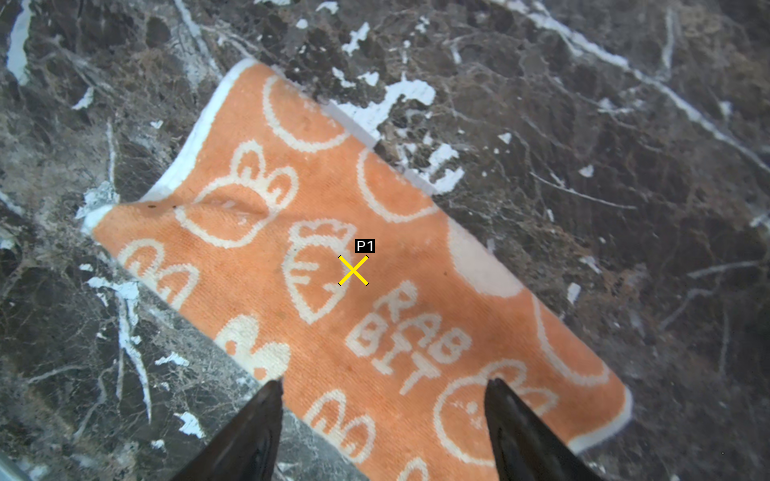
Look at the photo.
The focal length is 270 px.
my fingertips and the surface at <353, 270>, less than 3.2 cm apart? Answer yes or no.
no
